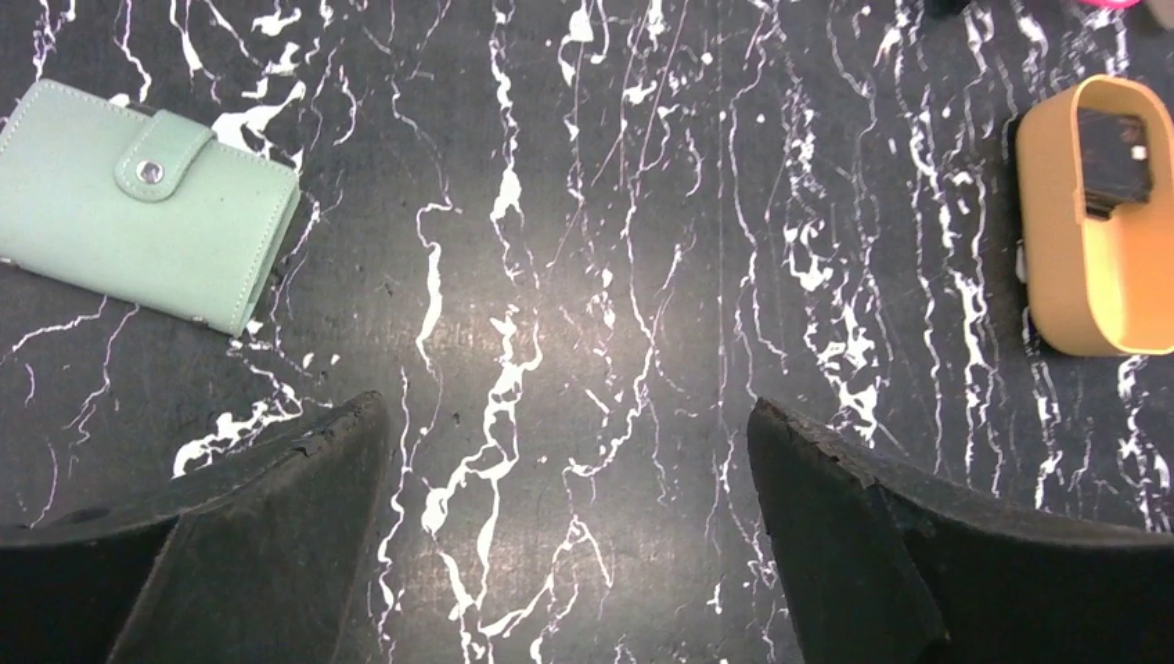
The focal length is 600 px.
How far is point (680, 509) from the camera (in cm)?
32.3
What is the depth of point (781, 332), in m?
0.355
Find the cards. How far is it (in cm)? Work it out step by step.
Location: (1115, 158)
Edges: (1109, 114), (1118, 202)
Size in pixels = √((1118 - 1109)² + (202 - 114)²) = 88 px
Real size ≈ 6.2 cm
Distance = focal length × real size / size in pixels = 600 × 6.2 / 88 = 42.3 cm
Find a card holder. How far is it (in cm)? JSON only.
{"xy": [140, 208], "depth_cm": 24.5}
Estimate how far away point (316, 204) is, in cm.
28.3
